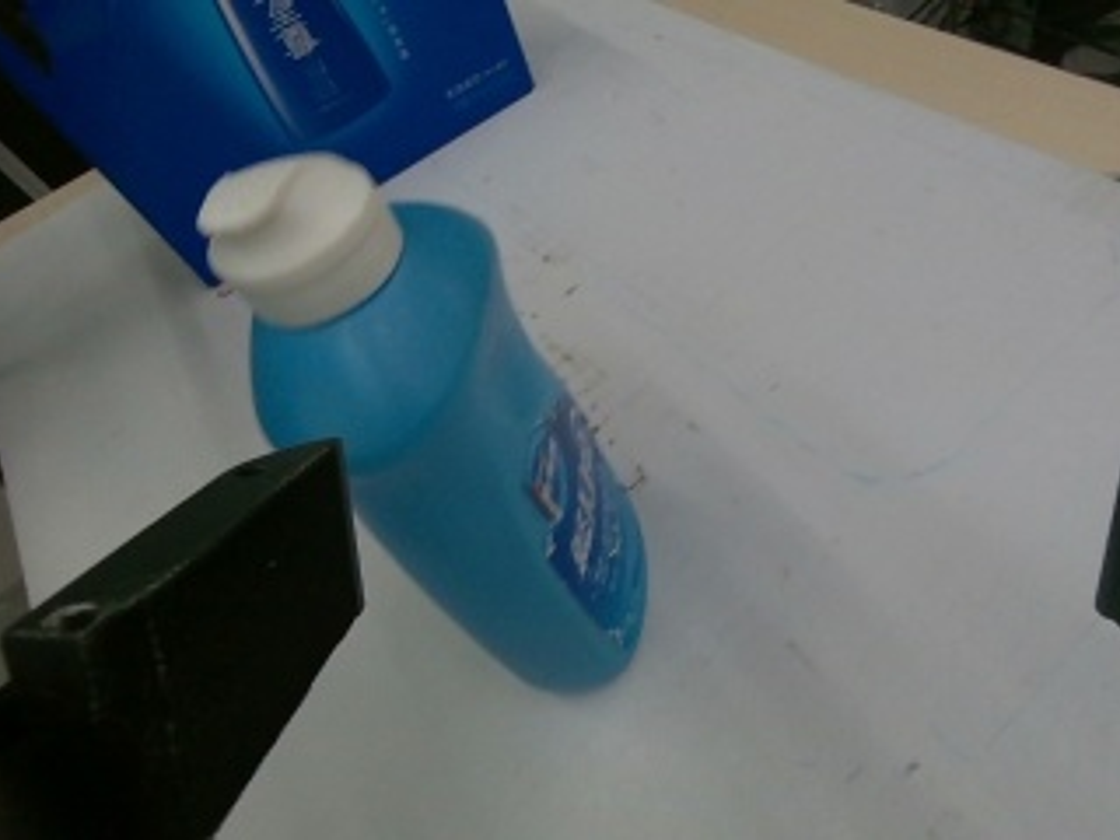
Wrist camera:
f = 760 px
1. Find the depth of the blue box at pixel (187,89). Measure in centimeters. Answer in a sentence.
The distance from the camera to the blue box at pixel (187,89) is 39.7 cm.
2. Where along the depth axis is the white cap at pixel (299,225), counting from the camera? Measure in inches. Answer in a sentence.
The distance between the lens and the white cap at pixel (299,225) is 5.3 in.
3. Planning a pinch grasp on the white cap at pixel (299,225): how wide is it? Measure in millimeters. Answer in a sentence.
Measured across, the white cap at pixel (299,225) comes to 33 mm.
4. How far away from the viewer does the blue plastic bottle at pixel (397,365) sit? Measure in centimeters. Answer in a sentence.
The estimated depth of the blue plastic bottle at pixel (397,365) from the camera is 15.3 cm.
